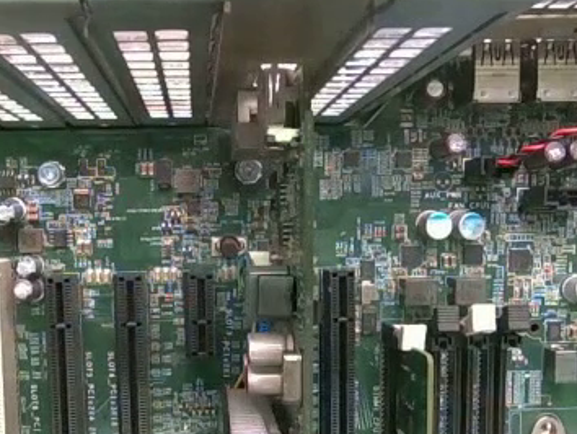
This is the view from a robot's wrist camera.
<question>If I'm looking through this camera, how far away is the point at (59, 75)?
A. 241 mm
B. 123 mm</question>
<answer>B</answer>
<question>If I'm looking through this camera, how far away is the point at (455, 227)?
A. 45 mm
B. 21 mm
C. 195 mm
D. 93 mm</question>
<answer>C</answer>
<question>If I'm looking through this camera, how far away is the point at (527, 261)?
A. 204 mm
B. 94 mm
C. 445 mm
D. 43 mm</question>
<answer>A</answer>
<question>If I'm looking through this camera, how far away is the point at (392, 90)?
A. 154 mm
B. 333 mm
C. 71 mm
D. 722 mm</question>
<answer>A</answer>
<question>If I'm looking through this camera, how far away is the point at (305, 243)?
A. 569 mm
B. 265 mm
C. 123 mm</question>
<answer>C</answer>
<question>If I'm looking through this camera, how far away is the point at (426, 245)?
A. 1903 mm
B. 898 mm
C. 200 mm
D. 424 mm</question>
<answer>C</answer>
